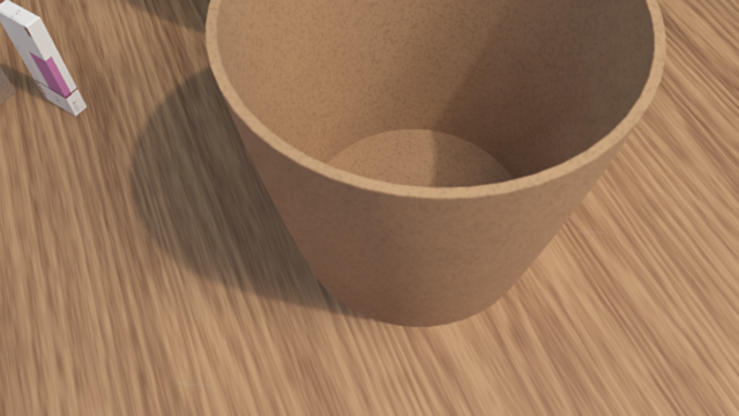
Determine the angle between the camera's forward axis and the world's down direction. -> 33 degrees
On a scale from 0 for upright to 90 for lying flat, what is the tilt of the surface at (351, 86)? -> 9 degrees
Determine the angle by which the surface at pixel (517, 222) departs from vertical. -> 7 degrees
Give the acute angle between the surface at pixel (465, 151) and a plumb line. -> 90 degrees
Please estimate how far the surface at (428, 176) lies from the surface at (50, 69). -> 18.3 cm
